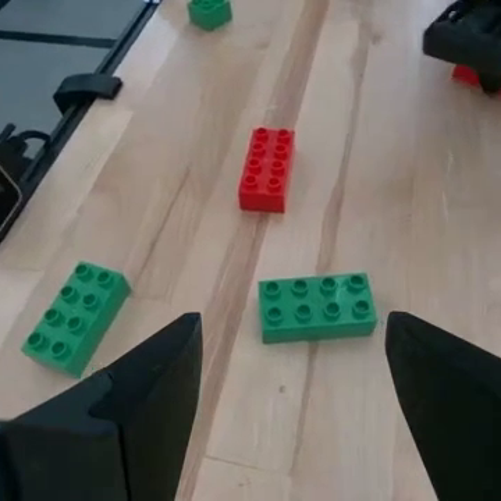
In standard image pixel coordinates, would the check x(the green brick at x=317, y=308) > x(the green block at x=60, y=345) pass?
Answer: yes
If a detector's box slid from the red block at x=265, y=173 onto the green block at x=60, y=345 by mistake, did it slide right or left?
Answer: left
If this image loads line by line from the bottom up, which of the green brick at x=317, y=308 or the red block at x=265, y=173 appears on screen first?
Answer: the green brick
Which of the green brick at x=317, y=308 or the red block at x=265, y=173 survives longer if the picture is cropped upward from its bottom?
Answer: the red block
